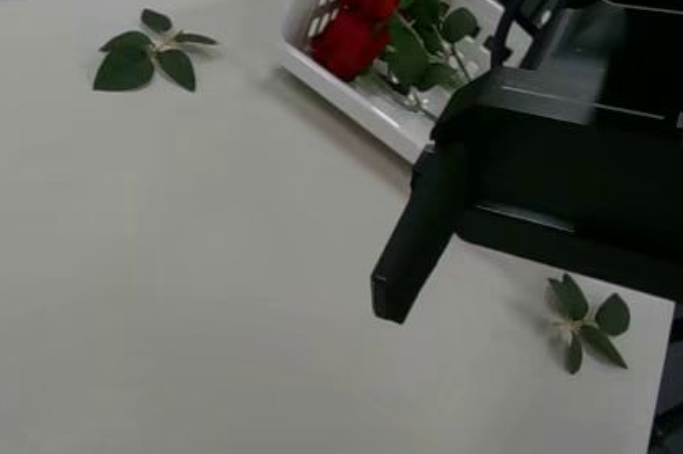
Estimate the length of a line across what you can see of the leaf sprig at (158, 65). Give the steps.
Actual span ~ 9.1 cm
Endpoints: (108, 41), (195, 83)
Span in pixels = sqrt((195 - 108)**2 + (83 - 41)**2) = 97 px
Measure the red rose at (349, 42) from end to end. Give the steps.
Actual span ~ 6.5 cm
Endpoints: (327, 70), (367, 22)
Span in pixels = sqrt((367 - 327)**2 + (70 - 22)**2) = 62 px
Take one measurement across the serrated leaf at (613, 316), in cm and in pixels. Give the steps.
Actual span ~ 3.7 cm
Endpoints: (602, 305), (626, 330)
Span in pixels = sqrt((626 - 602)**2 + (330 - 305)**2) = 35 px
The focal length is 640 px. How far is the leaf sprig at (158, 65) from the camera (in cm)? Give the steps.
Depth = focal length * actual span / span in pixels = 640 * 9.1 / 97 = 60.0 cm
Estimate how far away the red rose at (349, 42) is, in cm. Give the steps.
Depth = focal length * actual span / span in pixels = 640 * 6.5 / 62 = 67.1 cm
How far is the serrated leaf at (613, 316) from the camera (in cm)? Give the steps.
Depth = focal length * actual span / span in pixels = 640 * 3.7 / 35 = 67.7 cm
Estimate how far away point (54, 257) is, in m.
0.450
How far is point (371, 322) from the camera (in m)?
0.527
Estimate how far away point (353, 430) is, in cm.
45.5
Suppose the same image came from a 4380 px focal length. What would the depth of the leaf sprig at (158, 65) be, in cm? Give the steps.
Depth = focal length * actual span / span in pixels = 4380 * 9.1 / 97 = 410.9 cm
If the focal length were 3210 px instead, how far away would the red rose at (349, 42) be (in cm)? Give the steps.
Depth = focal length * actual span / span in pixels = 3210 * 6.5 / 62 = 336.5 cm
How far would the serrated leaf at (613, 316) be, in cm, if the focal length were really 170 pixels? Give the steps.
Depth = focal length * actual span / span in pixels = 170 * 3.7 / 35 = 18.0 cm
